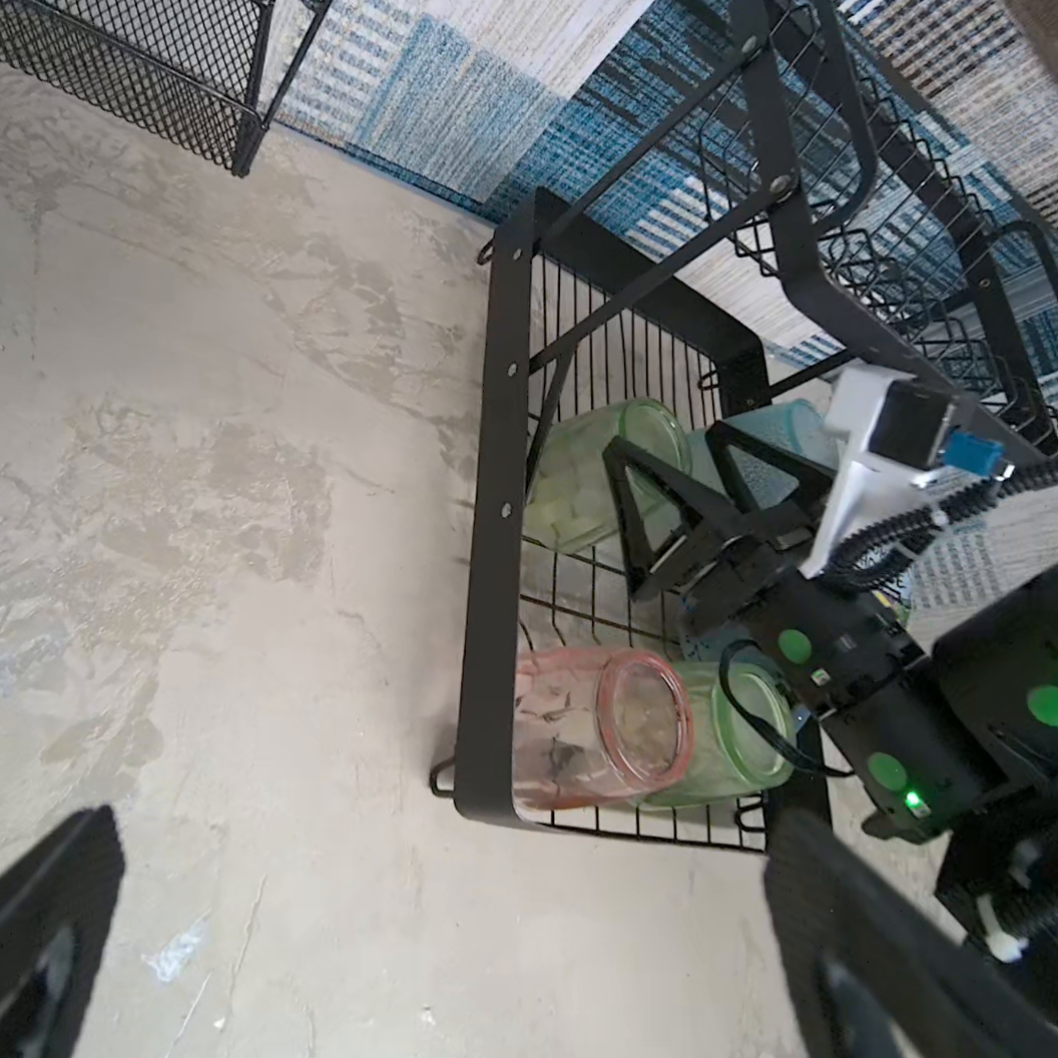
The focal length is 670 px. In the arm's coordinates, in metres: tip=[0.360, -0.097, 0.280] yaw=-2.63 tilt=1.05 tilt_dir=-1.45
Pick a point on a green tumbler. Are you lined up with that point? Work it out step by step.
Green tumbler: at (726, 736)
Going straight down, the gripper lands at: (115, 836)
Offset right in the picture ≈ 0.280 m
Offset up in the picture ≈ 0.043 m
Picture right, in the arm's axes = (cos(yaw), sin(yaw)) = (cos(-2.63), sin(-2.63)) = (-0.872, -0.490)
Picture up, in the arm's axes = (-sin(yaw), cos(yaw)) = (0.490, -0.872)
Move = offset right × picture right + offset up × picture up = 0.280 × (-0.872, -0.490) + 0.043 × (0.490, -0.872) = (-0.223, -0.175) m
New position = tip + move = (0.360, -0.097) + (-0.223, -0.175) = (0.137, -0.272) m
Distance to move = √((-0.223)² + (-0.175)²) = 0.283 m
Lined up (within 0.02 m)? 0.283 ≥ 0.02, so no
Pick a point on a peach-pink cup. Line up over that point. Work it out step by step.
Peach-pink cup: at (589, 736)
Going straight down, the gripper lands at: (115, 836)
Offset right in the picture ≈ 0.186 m
Offset up in the picture ≈ 0.039 m
Picture right, in the arm's axes = (cos(yaw), sin(yaw)) = (cos(-2.63), sin(-2.63)) = (-0.872, -0.490)
Picture up, in the arm's axes = (-sin(yaw), cos(yaw)) = (0.490, -0.872)
Move = offset right × picture right + offset up × picture up = 0.186 × (-0.872, -0.490) + 0.039 × (0.490, -0.872) = (-0.143, -0.125) m
New position = tip + move = (0.360, -0.097) + (-0.143, -0.125) = (0.217, -0.222) m
Distance to move = √((-0.143)² + (-0.125)²) = 0.190 m
Already lined up (within 0.02 m)? 0.190 ≥ 0.02, so no
